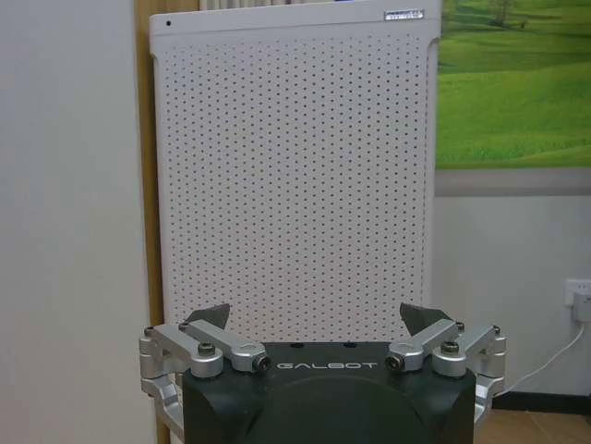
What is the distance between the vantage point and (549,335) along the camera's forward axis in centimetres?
113.6

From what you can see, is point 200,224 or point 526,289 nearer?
point 200,224

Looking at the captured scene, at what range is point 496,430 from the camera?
42.26 inches

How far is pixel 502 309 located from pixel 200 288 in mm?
948

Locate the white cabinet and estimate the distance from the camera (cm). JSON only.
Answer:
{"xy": [295, 166], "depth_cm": 70.1}

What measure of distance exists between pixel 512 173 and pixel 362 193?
2.222ft

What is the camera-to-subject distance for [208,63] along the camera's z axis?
27.68 inches

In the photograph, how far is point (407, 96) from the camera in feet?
2.173

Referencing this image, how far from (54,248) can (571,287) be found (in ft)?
4.619

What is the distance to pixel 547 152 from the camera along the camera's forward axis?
1.080 meters

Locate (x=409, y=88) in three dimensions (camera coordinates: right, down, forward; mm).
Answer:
(205, -253, 660)

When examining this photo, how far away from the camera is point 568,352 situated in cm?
113.5

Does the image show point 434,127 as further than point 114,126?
No

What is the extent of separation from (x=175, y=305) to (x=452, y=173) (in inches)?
34.70

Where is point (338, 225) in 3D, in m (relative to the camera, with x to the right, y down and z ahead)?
(0.080, -0.004, 0.702)

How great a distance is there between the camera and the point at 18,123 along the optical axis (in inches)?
29.46

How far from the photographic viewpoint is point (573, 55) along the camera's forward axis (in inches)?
41.12
